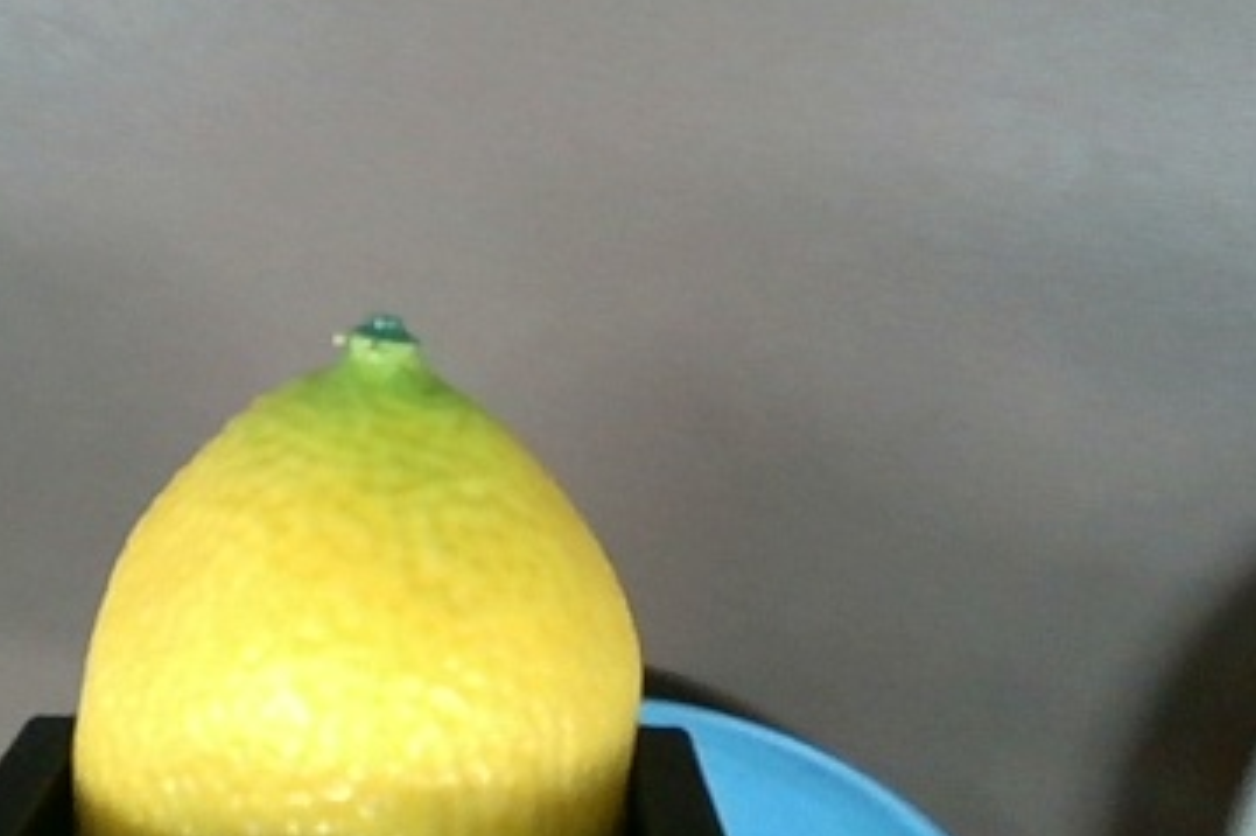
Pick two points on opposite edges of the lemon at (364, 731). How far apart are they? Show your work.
Physical size: about 5.6 cm
Edges: (75, 731), (634, 731)
Size in the image = 634 - 75 = 559 px
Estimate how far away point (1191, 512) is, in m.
0.289
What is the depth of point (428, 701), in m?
0.121
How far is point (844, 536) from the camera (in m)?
0.293
